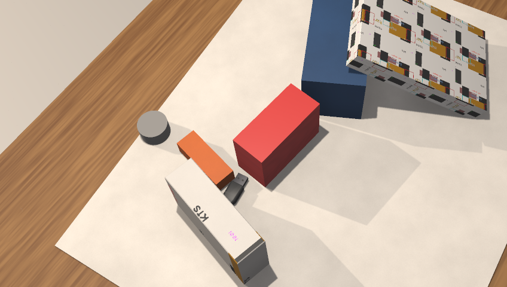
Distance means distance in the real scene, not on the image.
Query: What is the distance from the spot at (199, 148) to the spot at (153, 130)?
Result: About 2.2 inches
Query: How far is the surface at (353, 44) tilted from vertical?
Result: About 29 degrees
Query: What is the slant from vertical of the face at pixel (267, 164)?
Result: About 0 degrees
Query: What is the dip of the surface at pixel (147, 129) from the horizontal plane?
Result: About 0 degrees
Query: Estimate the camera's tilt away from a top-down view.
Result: About 28 degrees
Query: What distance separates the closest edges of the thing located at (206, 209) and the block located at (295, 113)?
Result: About 1.8 inches
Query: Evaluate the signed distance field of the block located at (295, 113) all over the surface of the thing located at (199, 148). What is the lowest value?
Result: About 0.5 inches
